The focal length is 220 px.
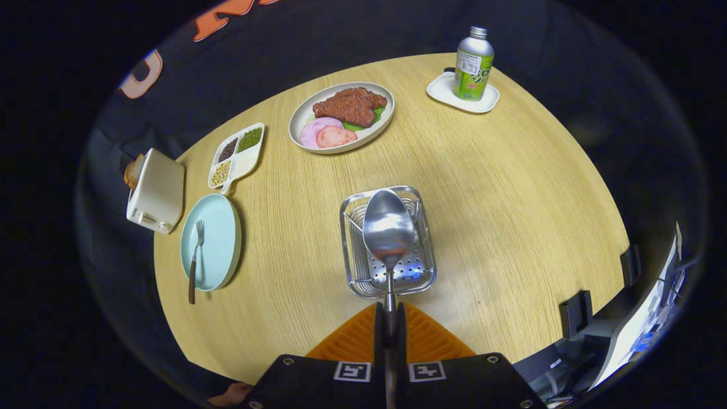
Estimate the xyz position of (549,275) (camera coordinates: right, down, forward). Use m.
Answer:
(0.266, 0.115, 0.209)

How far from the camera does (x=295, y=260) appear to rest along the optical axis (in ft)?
1.024

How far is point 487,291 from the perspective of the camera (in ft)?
0.753

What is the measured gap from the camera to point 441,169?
1.016 ft

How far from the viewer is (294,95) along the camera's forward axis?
500 millimetres

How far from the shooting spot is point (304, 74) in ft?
1.713

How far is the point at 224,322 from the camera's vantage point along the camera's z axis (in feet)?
0.995

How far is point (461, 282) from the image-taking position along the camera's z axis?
24.5 cm

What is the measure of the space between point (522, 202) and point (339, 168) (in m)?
0.298

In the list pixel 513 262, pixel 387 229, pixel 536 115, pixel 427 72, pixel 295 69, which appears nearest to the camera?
pixel 387 229

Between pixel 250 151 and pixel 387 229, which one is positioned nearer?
pixel 387 229

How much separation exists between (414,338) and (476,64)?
424mm

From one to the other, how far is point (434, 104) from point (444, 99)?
24 millimetres

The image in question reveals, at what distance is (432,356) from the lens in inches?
2.69

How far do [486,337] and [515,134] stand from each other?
385 millimetres

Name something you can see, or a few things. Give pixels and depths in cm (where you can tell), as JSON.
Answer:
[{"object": "bottle", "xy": [473, 64], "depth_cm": 25.7}, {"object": "dark-handled fork", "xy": [195, 259]}, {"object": "metal spoon", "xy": [387, 229], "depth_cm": 15.4}, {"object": "cream toaster", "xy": [155, 191]}, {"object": "round wooden table", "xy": [504, 223], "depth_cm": 25.8}, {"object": "wire cutlery holder", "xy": [425, 279]}]

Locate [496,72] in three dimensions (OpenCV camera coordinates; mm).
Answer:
(323, -406, 377)

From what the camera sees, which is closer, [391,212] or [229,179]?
[391,212]
